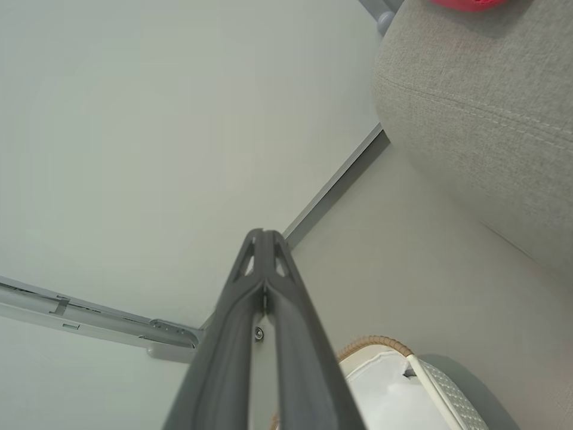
**Question:** Could you tell me how far apart the surface at (x=406, y=273) and the seat seen at (x=517, y=113) really are? Round it.
**Answer:** 0.42 m.

**Question:** Let me know the depth of the seat seen at (x=517, y=113). Round it.
**Answer:** 0.19 m.

**Question:** Please report the distance between the lens and the surface at (x=61, y=107). Round it.
**Answer:** 0.49 m.

**Question:** Along the viewing direction, how far away is the surface at (x=467, y=36)? Round it.
**Answer:** 0.23 m.

